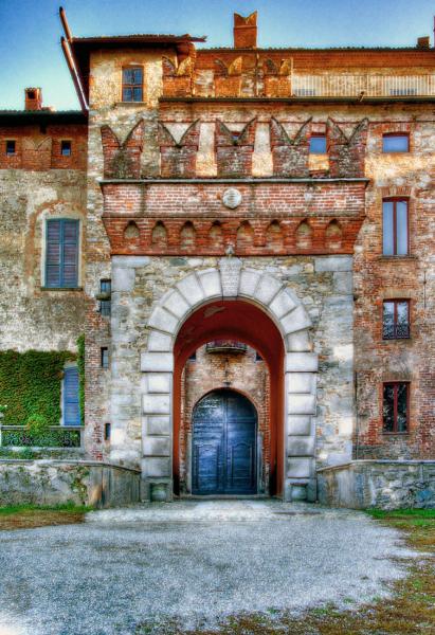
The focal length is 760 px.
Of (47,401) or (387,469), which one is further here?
(47,401)

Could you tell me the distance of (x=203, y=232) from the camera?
13.4 metres

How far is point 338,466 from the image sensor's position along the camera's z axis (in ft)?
38.8

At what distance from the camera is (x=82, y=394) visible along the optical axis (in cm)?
2611

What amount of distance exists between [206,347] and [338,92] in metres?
11.3

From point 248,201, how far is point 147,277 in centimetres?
224

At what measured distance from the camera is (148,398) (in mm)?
13188

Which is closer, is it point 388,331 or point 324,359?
point 324,359

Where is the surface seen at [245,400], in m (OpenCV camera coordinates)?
(1.07, 3.22, 29.50)

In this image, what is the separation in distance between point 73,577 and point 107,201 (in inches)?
333

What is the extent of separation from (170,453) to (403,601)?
26.2 ft

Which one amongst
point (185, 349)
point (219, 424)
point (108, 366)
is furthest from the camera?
point (219, 424)

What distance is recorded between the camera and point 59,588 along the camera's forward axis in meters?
5.71

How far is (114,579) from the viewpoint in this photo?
19.7ft

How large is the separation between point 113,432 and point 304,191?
17.7ft

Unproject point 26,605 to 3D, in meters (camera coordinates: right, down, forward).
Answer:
(-1.31, 1.98, 5.23)

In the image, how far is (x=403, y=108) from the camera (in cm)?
2606

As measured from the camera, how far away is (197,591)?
18.7ft

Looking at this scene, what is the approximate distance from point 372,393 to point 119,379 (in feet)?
45.3

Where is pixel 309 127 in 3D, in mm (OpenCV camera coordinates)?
(1652, -3408, 13648)

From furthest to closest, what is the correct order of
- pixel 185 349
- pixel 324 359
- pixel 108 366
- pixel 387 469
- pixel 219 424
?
pixel 219 424 > pixel 108 366 > pixel 185 349 > pixel 324 359 > pixel 387 469

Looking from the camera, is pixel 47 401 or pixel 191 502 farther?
pixel 47 401

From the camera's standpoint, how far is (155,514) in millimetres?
10734
